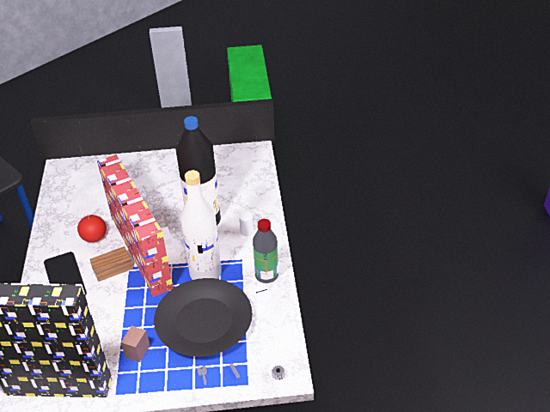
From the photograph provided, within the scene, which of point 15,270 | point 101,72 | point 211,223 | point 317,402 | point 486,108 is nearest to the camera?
point 211,223

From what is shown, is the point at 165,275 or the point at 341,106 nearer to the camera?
the point at 165,275

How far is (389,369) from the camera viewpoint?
8.059ft

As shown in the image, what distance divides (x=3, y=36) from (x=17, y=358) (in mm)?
2857

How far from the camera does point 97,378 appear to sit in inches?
53.86

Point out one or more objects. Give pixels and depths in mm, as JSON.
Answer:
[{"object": "box", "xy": [50, 342], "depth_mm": 1293}, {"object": "bottle", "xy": [200, 160], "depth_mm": 1610}]

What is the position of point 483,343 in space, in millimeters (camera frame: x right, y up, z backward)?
(752, -498, -2526)

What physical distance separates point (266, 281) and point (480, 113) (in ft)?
7.516

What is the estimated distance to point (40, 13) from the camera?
383.7cm

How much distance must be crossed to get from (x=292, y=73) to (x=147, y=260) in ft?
8.265

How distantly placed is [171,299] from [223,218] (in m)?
0.296

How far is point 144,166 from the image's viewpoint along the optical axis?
76.94 inches

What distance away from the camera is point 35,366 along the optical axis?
1.348m

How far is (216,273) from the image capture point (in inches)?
64.22

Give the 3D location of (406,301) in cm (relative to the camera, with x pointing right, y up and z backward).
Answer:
(50.1, -36.6, -267.5)

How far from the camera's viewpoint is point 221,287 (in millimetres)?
1604

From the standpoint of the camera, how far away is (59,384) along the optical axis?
4.561 feet

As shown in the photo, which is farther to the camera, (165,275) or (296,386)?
(165,275)
